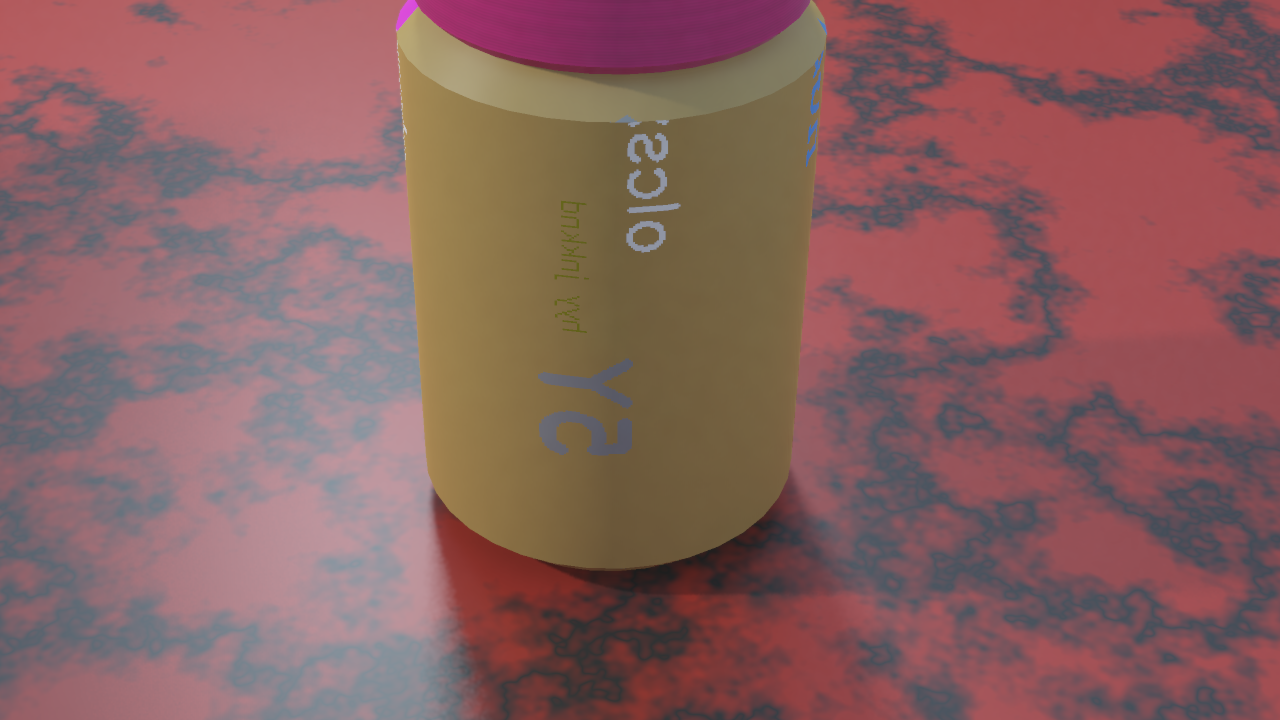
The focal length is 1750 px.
The spot at pixel <1032, 682> lies at roughly 0.277 metres from the camera.
The distance between the lens and the spot at pixel <773, 162> is 0.256 metres.
The image puts the spot at pixel <63, 120> at a depth of 0.425 metres.
The spot at pixel <56, 671> lies at roughly 0.276 metres from the camera.
The estimated depth of the spot at pixel <1151, 181> from the camera is 0.409 metres.
The spot at pixel <907, 242> lies at roughly 0.385 metres from the camera.
